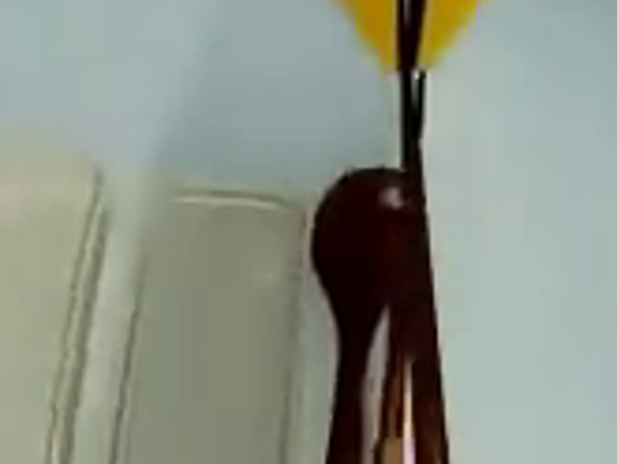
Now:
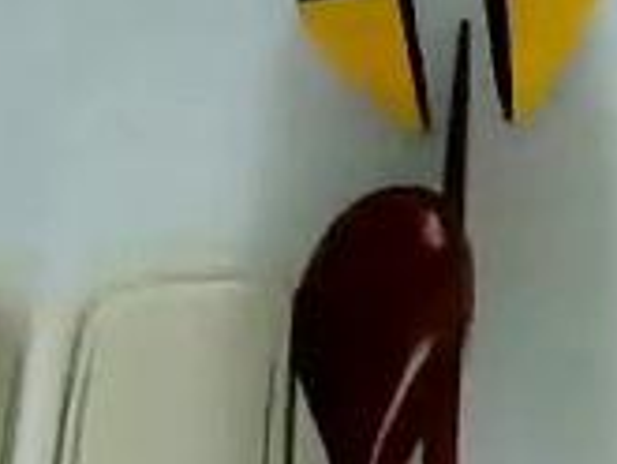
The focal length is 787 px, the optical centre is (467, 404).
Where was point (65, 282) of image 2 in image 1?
[131, 181]
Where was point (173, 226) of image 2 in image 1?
[222, 161]
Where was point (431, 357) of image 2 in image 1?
[403, 264]
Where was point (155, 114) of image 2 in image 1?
[203, 82]
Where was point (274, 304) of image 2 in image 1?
[294, 228]
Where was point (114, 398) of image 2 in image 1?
[180, 263]
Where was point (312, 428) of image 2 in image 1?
[321, 298]
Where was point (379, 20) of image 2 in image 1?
moved
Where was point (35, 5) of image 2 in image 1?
out of view
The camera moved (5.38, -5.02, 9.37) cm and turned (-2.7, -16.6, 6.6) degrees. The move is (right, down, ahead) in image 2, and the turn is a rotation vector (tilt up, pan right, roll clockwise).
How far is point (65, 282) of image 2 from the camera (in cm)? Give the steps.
Match in image 1: (131, 181)
Lens distortion: too large to triangulate
Estimated depth ≈ 18.1 cm
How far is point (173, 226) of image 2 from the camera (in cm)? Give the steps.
Match in image 1: (222, 161)
Lens distortion: too large to triangulate
Estimated depth ≈ 18.5 cm
